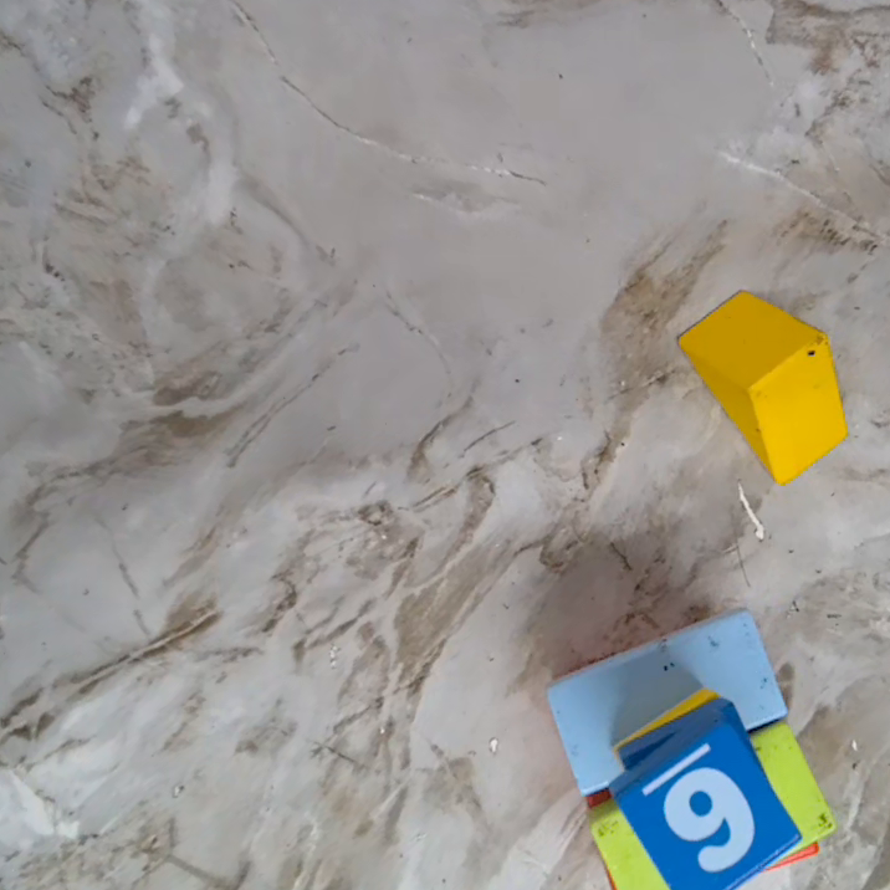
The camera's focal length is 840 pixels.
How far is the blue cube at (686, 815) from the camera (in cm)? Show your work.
Real size: about 3.0 cm
Endpoints: (643, 842), (763, 769)
Apparent size = sqrt((763 - 643)^2 + (842 - 769)^2) = 140 px
Depth = focal length * real size / apparent size = 840 * 3.0 / 140 = 18.0 cm
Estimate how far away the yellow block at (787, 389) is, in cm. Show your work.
Real size: about 5.7 cm
Endpoints: (725, 303), (830, 449)
Apparent size = sqrt((830 - 725)^2 + (449 - 303)^2) = 180 px
Depth = focal length * real size / apparent size = 840 * 5.7 / 180 = 26.6 cm
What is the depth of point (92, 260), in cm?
29.5
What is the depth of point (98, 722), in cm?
27.7
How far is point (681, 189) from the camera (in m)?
0.293
